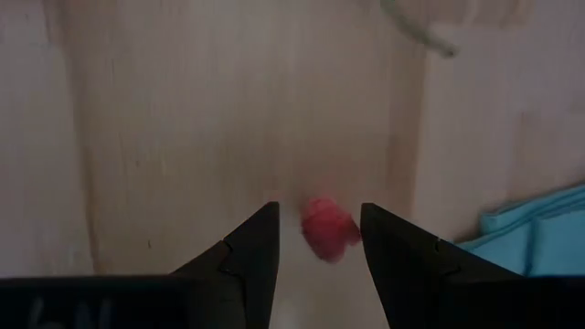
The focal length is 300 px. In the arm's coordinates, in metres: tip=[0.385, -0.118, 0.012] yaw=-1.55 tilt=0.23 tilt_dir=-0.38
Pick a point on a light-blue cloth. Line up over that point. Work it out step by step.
Light-blue cloth: pixel (539, 242)
Where the gripper would land: (315, 206)
Gap right in the picture: about 0.101 m
Gap up in the picture: about -0.018 m
Picture right, in the arm's axes = (cos(yaw), sin(yaw)) = (cos(-1.55), sin(-1.55)) = (0.021, -1.000)
Picture up, in the arm's axes = (-sin(yaw), cos(yaw)) = (1.000, 0.021)
Move = gap right * picture right + gap up * picture up = 0.101 * (0.021, -1.000) + (-0.018) * (1.000, 0.021) = (-0.016, -0.101) m
Goal = tip + move = (0.385, -0.118) + (-0.016, -0.101) = (0.369, -0.219) m
Length of the move = sqrt((-0.016)^2 + (-0.101)^2) = 0.102 m
Lined up to begin with (within 0.02 m)? 0.102 >= 0.02, so no
